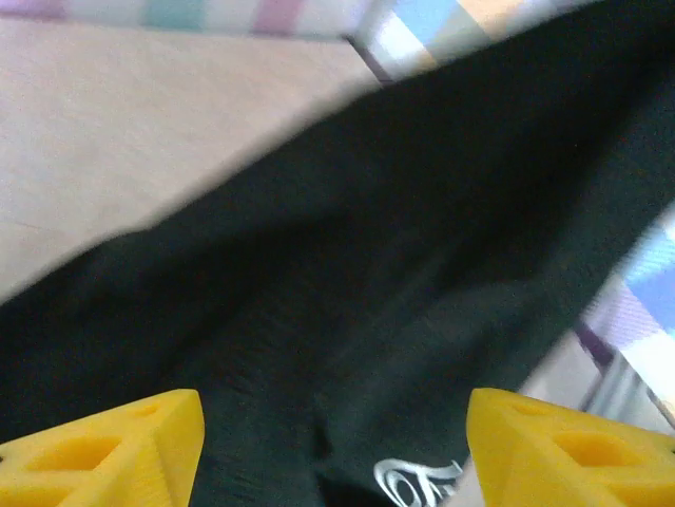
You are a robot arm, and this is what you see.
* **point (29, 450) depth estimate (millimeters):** 66
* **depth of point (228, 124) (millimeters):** 506
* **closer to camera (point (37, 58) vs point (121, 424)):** point (121, 424)
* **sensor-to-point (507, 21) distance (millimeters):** 640
